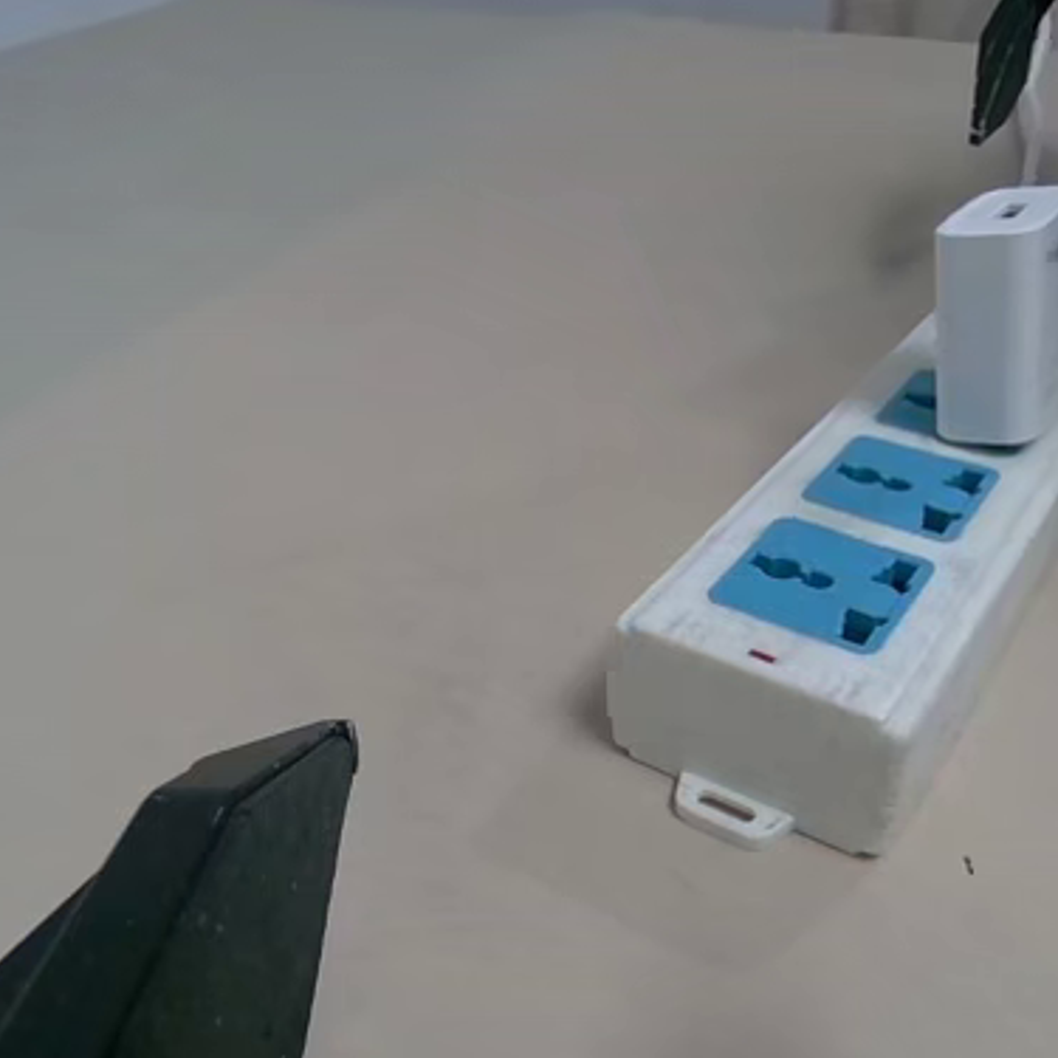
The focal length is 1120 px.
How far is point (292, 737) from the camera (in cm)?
9.4
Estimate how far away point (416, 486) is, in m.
0.288
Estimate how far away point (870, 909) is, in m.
0.187
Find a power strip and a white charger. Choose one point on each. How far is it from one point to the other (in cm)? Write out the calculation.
Power strip: pixel (802, 664), depth ≈ 18.6 cm
White charger: pixel (1011, 249), depth ≈ 21.8 cm
Offset in the image plane ≈ 9.5 cm
Depth offset = 21.8 − 18.6 = 3.2 cm
Straight-line distance = √(offset in the image plane² + depth offset²) = √(9.5² + 3.2²) = 10.0 cm
